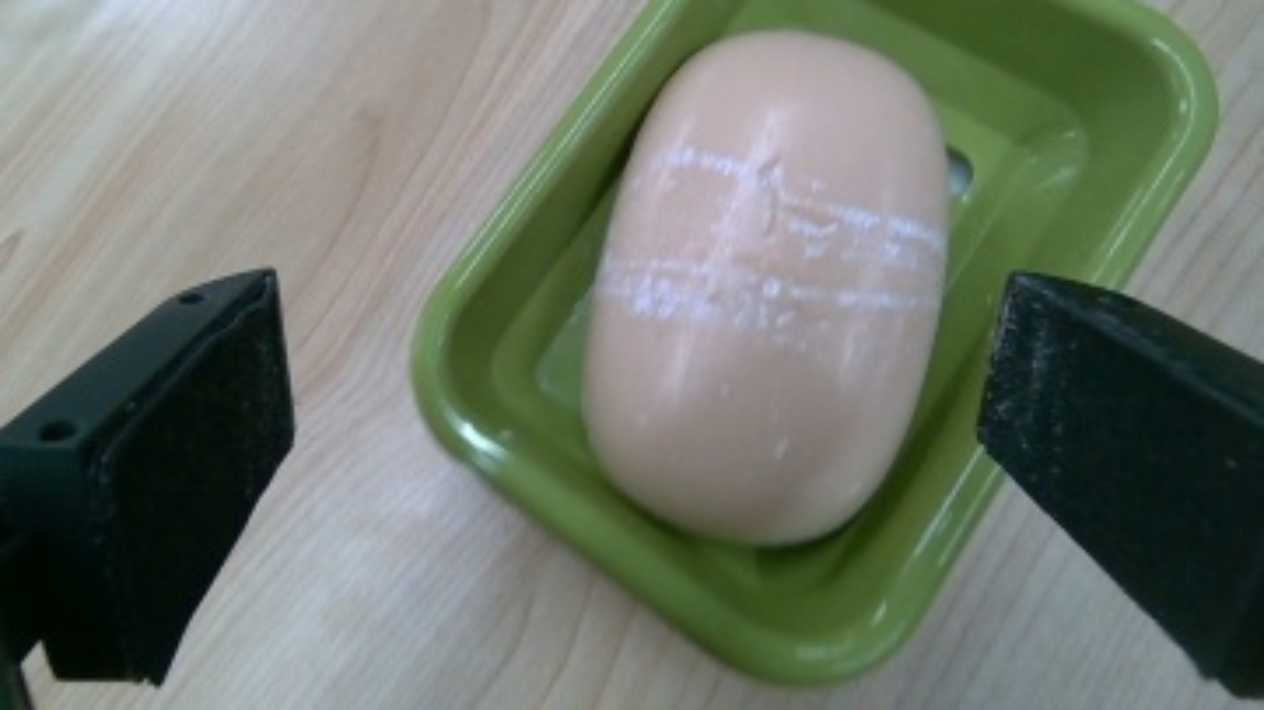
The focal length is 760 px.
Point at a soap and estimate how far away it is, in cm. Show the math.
Position in the image: (768, 281)
Edge pixels: (708, 537), (832, 38)
Span in pixels = sqrt((832 - 708)**2 + (537 - 38)**2) = 514 px
Physical span ~ 9.0 cm
Distance from the camera = focal length * physical span / span in pixels = 760 * 9.0 / 514 = 13.3 cm
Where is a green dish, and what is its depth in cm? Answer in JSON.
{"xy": [1164, 82], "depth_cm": 12.3}
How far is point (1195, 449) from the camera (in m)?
0.068
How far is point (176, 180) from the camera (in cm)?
18.7
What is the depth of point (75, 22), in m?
0.203
